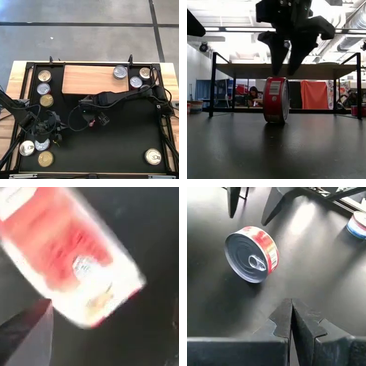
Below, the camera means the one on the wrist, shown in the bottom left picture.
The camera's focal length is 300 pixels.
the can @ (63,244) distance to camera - 11.4 cm
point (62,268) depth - 11.6 cm
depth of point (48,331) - 9.6 cm
